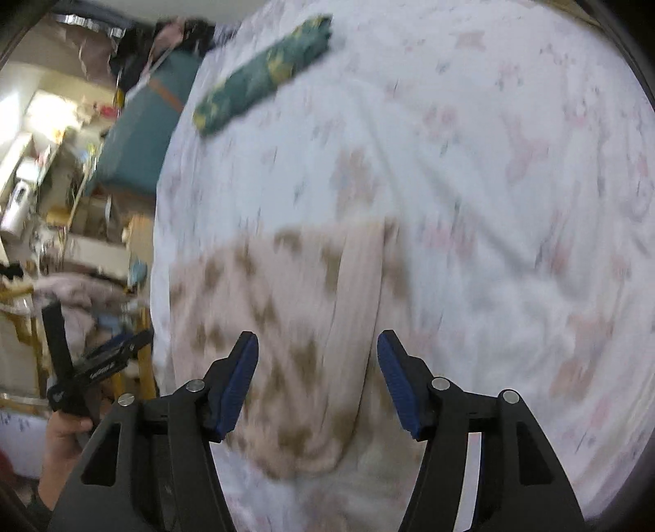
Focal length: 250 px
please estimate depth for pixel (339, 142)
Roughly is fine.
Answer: 0.24 m
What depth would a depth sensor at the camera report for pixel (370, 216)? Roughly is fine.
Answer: 0.21 m
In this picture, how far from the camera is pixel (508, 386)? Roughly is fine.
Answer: 0.12 m
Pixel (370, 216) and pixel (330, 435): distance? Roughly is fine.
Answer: 0.19 m
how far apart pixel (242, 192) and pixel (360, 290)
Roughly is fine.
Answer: 0.22 m
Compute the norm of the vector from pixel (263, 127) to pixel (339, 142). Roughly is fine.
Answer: 0.16 m
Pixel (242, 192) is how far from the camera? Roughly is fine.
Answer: 0.32 m
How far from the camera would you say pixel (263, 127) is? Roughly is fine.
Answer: 0.33 m
